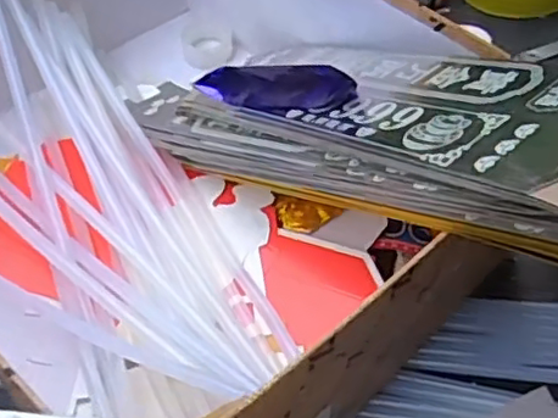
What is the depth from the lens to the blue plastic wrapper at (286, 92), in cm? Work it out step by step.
Edges: (194, 86), (357, 83)
Physical size across the line of sight ≈ 8.0 cm
Size in the image = √((357 − 194)² + (86 − 83)²) = 163 px
Focal length ≈ 720 px
Distance = focal length × physical size ÷ size in the image = 720 × 8.0 ÷ 163 = 35.3 cm
